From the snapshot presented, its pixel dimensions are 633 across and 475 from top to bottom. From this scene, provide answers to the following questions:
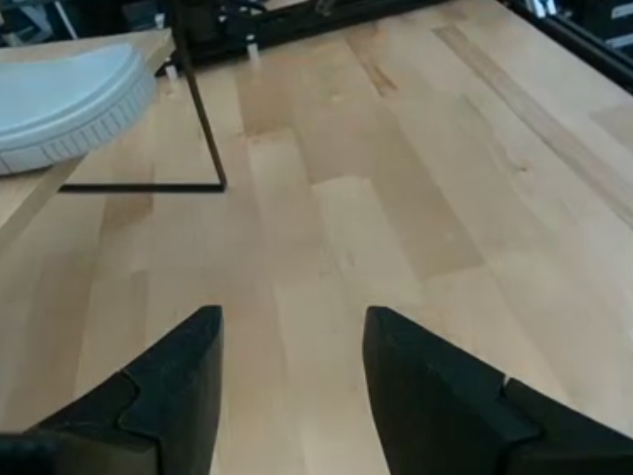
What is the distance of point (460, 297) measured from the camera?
0.36 meters

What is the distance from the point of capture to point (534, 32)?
614 millimetres

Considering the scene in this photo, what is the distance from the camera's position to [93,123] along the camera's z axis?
24.1 centimetres

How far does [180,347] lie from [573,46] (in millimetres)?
607

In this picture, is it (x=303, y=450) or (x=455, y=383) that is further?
(x=303, y=450)

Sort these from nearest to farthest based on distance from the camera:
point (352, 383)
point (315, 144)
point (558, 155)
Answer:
point (352, 383), point (558, 155), point (315, 144)

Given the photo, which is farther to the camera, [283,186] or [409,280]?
[283,186]

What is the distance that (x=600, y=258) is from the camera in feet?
1.20

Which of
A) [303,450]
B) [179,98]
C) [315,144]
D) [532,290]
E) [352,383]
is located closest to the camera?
[303,450]

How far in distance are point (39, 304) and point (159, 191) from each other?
0.15 metres

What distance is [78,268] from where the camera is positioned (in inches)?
16.79

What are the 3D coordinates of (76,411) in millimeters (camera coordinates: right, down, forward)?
(-28, 21, 61)

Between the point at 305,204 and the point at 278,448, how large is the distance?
0.21 metres

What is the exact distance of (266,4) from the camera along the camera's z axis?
0.77 metres

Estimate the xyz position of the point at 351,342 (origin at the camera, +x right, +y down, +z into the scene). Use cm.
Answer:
(2.0, 6.5, 34.1)

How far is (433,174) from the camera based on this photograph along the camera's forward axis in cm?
45.4

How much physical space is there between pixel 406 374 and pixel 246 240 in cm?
34.8

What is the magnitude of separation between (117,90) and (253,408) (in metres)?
0.19

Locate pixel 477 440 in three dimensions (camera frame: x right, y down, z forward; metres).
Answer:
(0.019, 0.024, 0.067)

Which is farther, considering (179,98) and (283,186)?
(179,98)

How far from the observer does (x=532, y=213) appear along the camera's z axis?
0.41 m

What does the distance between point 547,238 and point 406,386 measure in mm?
332

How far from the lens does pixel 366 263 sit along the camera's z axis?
0.39 metres
